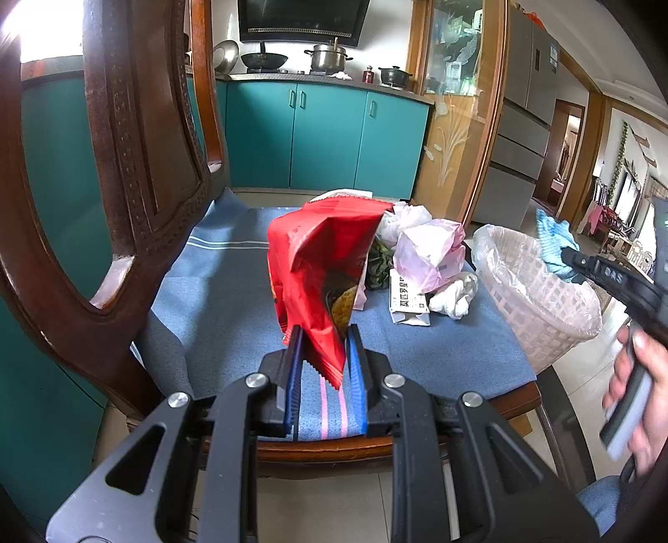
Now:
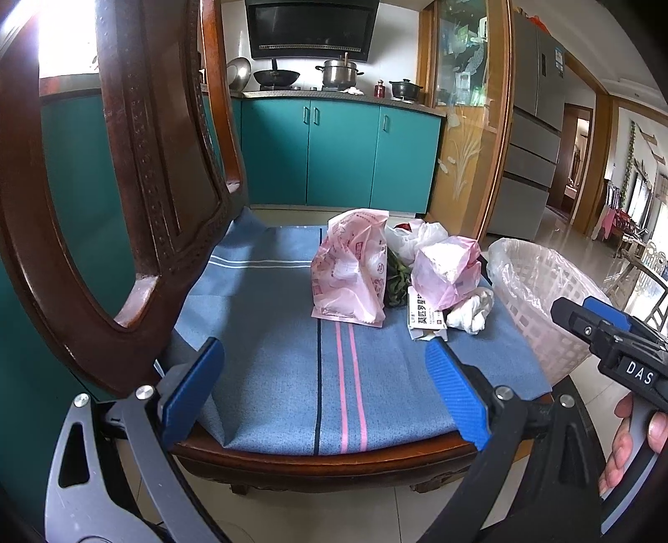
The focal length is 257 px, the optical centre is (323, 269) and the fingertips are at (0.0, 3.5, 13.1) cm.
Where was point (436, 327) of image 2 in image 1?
[418, 310]
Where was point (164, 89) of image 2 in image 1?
[147, 70]
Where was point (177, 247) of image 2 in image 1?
[154, 226]
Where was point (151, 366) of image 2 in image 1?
[128, 349]
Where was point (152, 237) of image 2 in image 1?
[129, 216]
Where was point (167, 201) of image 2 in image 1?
[146, 180]
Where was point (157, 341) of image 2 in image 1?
[133, 322]
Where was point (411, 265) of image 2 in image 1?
[394, 248]
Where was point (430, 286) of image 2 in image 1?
[412, 268]
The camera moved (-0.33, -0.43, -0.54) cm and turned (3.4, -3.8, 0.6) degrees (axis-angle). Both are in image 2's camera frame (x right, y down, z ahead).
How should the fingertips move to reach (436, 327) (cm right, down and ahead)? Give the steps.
Match in image 1: (418, 310)
Lens distortion: small
With the camera's turn undone = (418, 310) rotated by (-3.4, 3.8, -0.6) degrees = (440, 326)
Shift in x = 440 - 436 = 4 px, too small to triangulate
Depth by eye ~ 24.5 cm
Right of the camera ~ 11.7 cm
Down from the camera ~ 6.0 cm
Offset = (right, down, depth) - fingertips = (11.7, 6.0, 24.5) - (0.0, 3.5, 13.1) = (11.7, 2.5, 11.4) cm
Is that point where the fingertips would close? no
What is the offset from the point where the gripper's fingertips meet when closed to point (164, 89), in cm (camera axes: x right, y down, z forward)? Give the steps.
Match in image 1: (147, 70)
Lens distortion: too large to triangulate
Depth by eye ~ 16.9 cm
Right of the camera ~ -15.8 cm
Down from the camera ~ -17.9 cm
Offset = (right, down, depth) - fingertips = (-15.8, -17.9, 16.9) - (0.0, 3.5, 13.1) = (-15.8, -21.4, 3.8) cm
Is that point where the fingertips would close? no
